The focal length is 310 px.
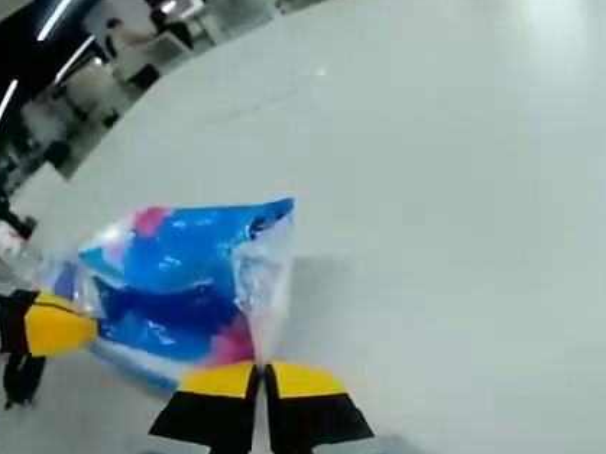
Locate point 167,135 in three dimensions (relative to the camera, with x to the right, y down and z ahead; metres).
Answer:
(-0.224, -0.155, 0.459)

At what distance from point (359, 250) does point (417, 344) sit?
66 millimetres

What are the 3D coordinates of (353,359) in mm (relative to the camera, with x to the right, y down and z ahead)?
(26, 64, 137)

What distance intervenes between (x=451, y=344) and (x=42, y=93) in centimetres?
549.2

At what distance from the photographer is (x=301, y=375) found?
3.78 inches

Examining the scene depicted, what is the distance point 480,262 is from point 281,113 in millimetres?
262

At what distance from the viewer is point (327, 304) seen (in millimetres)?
162

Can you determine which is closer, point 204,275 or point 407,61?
point 204,275

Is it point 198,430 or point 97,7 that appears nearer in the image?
point 198,430

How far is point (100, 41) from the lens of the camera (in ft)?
10.284

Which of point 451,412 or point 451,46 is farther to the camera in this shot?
point 451,46

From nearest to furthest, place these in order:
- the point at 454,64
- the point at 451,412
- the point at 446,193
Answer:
the point at 451,412, the point at 446,193, the point at 454,64

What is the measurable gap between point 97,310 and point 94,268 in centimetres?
2.8

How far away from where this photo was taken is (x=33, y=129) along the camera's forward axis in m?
3.327

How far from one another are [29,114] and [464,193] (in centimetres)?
562.7

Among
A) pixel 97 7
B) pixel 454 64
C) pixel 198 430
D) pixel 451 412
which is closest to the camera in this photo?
pixel 198 430

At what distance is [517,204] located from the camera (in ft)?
0.484

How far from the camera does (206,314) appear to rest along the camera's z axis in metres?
0.139

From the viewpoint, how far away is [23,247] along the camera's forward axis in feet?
1.096

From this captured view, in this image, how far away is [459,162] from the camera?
184 mm

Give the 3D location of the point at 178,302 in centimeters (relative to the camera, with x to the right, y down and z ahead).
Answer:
(-6.5, 4.1, 14.9)

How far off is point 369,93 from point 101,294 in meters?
0.291

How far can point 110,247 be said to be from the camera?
0.173 m
